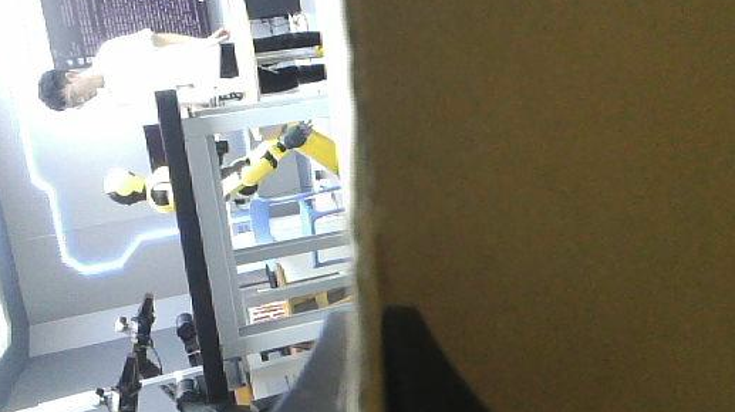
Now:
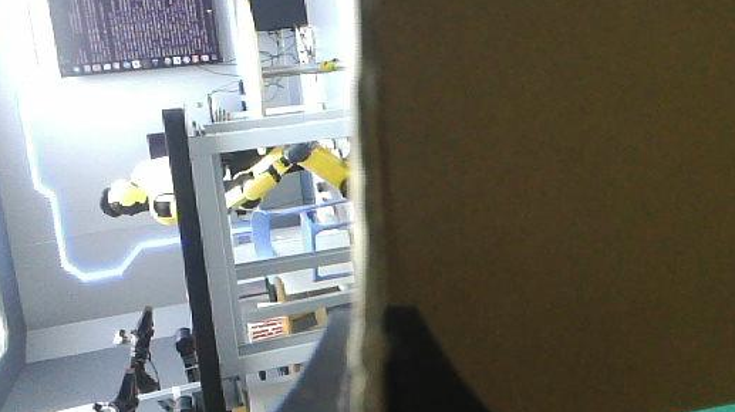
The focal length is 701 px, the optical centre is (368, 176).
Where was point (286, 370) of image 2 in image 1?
[288, 350]
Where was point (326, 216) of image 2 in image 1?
[324, 203]
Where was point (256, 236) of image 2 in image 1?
[255, 225]
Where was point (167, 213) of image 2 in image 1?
[164, 202]
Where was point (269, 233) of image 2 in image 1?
[268, 222]
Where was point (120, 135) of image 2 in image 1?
[116, 131]
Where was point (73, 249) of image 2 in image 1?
[73, 243]
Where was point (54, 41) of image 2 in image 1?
[47, 35]
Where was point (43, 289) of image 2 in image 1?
[44, 283]
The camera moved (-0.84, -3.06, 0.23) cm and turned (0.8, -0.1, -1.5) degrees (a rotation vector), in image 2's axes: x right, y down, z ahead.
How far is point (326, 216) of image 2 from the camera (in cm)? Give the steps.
In image 1: (324, 203)
Lens distortion: small
Corrected for the turn = (324, 203) rotated by (-0.8, 0.1, 1.5) degrees = (324, 212)
Disparity in y = 212 - 216 = -4 px, too small to triangulate
Depth ≈ 512.1 cm
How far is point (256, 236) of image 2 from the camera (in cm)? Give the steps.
In image 1: (255, 225)
Lens distortion: small
Corrected for the turn = (255, 225) rotated by (-0.8, 0.1, 1.5) degrees = (255, 232)
Disparity in y = 232 - 236 = -4 px, too small to triangulate
Depth ≈ 492.1 cm
